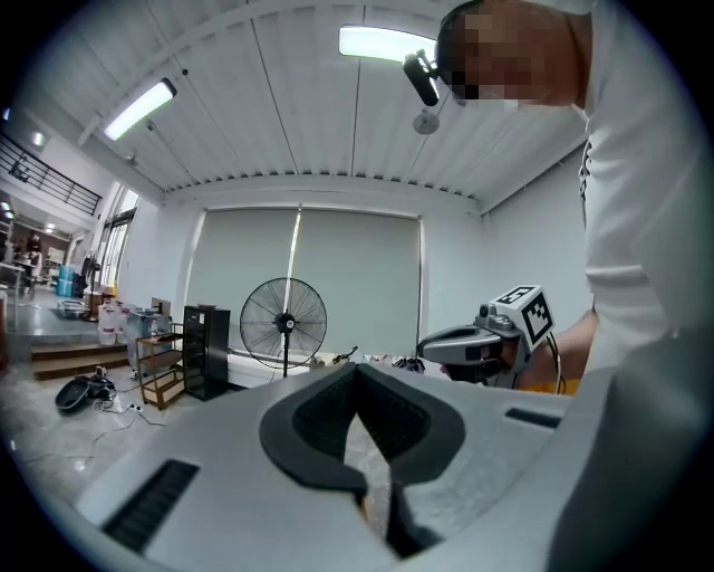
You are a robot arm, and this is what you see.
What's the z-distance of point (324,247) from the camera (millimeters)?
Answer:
About 2248 millimeters from the camera.
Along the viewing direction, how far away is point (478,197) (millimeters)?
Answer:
The depth is 2118 millimeters.
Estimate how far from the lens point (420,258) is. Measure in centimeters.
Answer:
Its depth is about 231.3 centimeters.
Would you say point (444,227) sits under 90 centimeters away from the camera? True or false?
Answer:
False.
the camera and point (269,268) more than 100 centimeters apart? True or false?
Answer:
True.
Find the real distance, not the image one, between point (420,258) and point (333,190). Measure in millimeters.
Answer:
Around 1538 millimeters.
